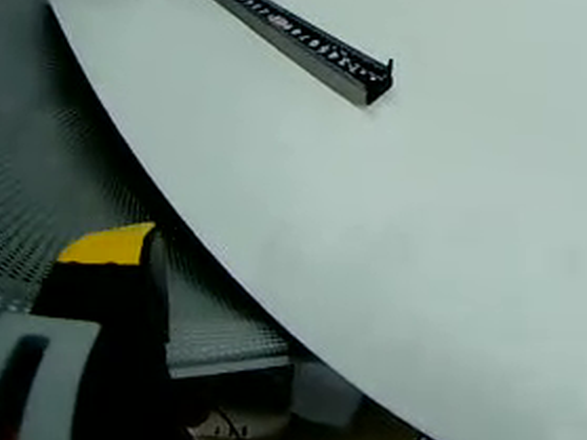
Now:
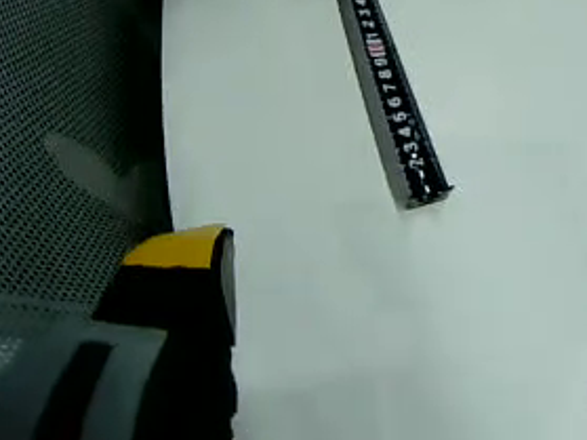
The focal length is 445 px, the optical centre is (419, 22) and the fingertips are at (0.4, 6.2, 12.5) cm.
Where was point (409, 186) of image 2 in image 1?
[361, 84]
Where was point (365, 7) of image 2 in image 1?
[254, 4]
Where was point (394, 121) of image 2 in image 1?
[321, 53]
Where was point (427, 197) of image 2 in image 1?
[378, 87]
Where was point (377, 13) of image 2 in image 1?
[267, 3]
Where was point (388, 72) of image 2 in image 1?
[297, 30]
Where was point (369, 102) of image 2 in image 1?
[291, 54]
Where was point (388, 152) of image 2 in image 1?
[326, 74]
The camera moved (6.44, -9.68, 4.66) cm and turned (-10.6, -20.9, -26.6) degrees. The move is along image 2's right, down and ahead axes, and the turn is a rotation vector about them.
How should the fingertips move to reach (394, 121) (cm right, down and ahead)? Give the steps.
In image 1: (321, 53)
Lens distortion: small
With the camera's turn undone = (321, 53) rotated by (10.6, 20.9, 26.6) degrees = (496, -37)
Shift in y = -37 - 121 = -158 px
Pixels from centre = -37 - 22 = -59 px
Depth = (focal length * move down - pixels from centre * move ahead) / shift = (445 * (-9.68) - (-59) * 4.66) / (-158) = (-4307.6 - (-274.94)) / (-158) = -4032.66 / (-158) = 25.5 cm
Right of the camera = (x - centre x) * depth / focal length = (394 - 419) * 25.5 / 445 = -1.4 cm
Down from the camera = (y - centre y) * depth / focal length = (121 - 22) * 25.5 / 445 = 5.7 cm
Offset = (right, down, depth) - fingertips = (-1.4, 5.7, 25.5) - (0.4, 6.2, 12.5) = (-1.8, -0.5, 13.0) cm
Between the fingers? no
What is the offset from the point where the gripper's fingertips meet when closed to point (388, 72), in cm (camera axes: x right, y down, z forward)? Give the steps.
In image 1: (297, 30)
Lens distortion: small
With the camera's turn undone = (297, 30) rotated by (10.6, 20.9, 26.6) degrees = (485, -68)
Shift in y = -68 - 72 = -140 px
Pixels from centre = -68 - 22 = -90 px
Depth = (focal length * move down - pixels from centre * move ahead) / shift = (445 * (-9.68) - (-90) * 4.66) / (-140) = (-4307.6 - (-419.4)) / (-140) = -3888.2 / (-140) = 27.8 cm
Right of the camera = (x - centre x) * depth / focal length = (388 - 419) * 27.8 / 445 = -1.9 cm
Down from the camera = (y - centre y) * depth / focal length = (72 - 22) * 27.8 / 445 = 3.1 cm
Offset = (right, down, depth) - fingertips = (-1.9, 3.1, 27.8) - (0.4, 6.2, 12.5) = (-2.3, -3.1, 15.3) cm
Between the fingers? no
